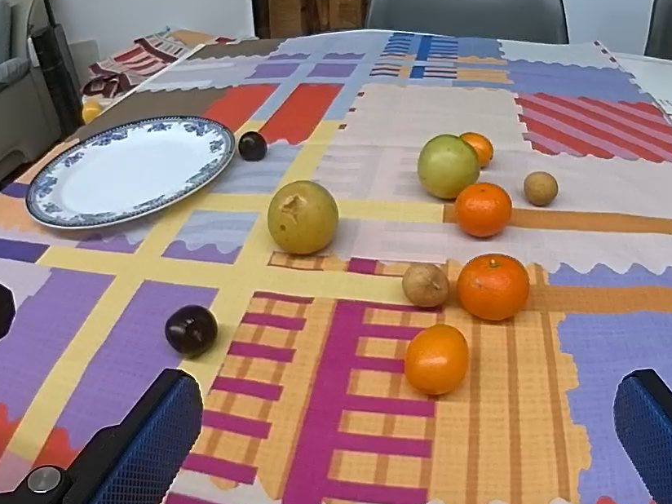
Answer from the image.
Teleop here, how wide is the green-yellow fruit at [302, 208] so I can set the jaws?
(A) 4.6 centimetres (B) 2.7 centimetres (C) 13.7 centimetres (D) 7.9 centimetres
=> (A)
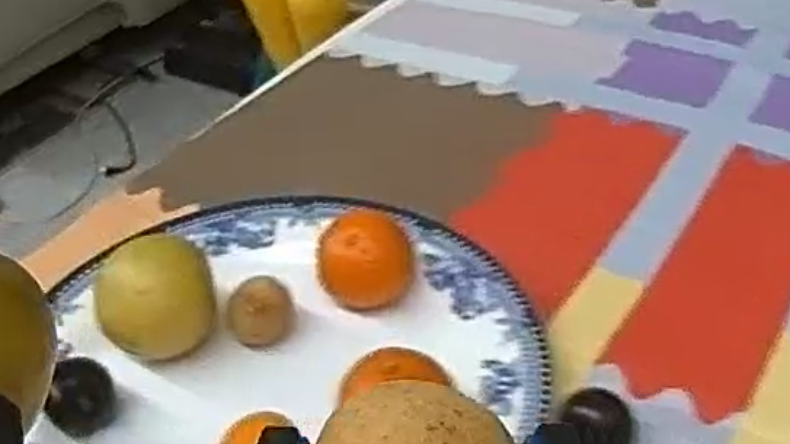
Teleop here, how wide is the orange at [365, 262] so I can set the jaws?
(A) 8.0 centimetres (B) 16.9 centimetres (C) 3.8 centimetres
=> (C)
